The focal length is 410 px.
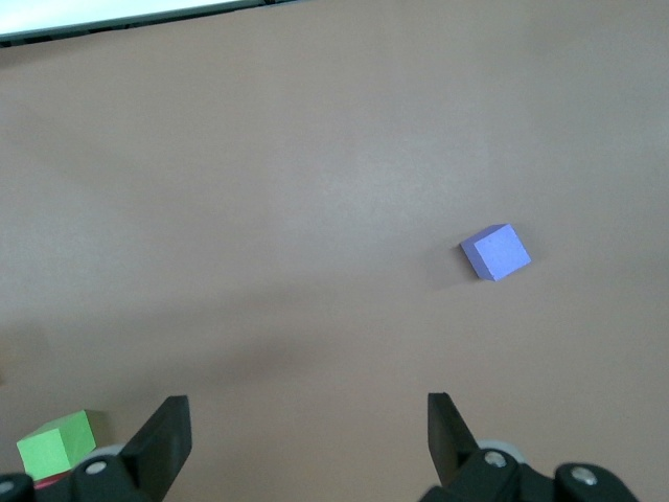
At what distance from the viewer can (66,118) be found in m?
0.585

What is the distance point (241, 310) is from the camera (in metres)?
0.607

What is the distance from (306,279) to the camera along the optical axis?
606 millimetres

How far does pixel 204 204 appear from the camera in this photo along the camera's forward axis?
0.596 m

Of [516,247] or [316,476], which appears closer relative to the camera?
[516,247]

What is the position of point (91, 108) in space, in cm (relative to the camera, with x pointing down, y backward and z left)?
(-21.1, -58.5, 35.9)

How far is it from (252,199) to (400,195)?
0.220m

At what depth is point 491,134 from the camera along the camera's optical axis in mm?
600

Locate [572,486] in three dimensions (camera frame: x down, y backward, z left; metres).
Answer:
(0.054, -0.092, -0.054)

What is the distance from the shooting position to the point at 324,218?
0.601 meters

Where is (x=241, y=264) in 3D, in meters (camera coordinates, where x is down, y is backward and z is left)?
(0.017, -0.603, 0.142)

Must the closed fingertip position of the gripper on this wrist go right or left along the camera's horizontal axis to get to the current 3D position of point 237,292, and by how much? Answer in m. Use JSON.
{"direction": "left", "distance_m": 0.138}

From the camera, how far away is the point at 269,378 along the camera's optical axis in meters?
0.613

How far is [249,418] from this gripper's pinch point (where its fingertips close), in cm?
50.8

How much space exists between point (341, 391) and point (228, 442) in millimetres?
191

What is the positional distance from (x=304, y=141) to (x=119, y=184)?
28.0 cm

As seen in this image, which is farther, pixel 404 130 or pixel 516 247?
pixel 404 130

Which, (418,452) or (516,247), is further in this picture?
(418,452)

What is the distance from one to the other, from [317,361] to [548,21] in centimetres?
61.2

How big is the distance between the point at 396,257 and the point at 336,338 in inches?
5.98

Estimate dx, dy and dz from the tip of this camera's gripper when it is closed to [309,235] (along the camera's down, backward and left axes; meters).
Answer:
(-0.085, -0.439, 0.030)

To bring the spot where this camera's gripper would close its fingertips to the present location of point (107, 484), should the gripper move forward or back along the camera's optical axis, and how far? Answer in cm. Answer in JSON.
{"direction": "back", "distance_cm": 6.8}

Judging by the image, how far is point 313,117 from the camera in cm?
59.3

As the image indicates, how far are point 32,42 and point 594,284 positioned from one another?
905mm

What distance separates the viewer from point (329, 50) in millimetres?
588
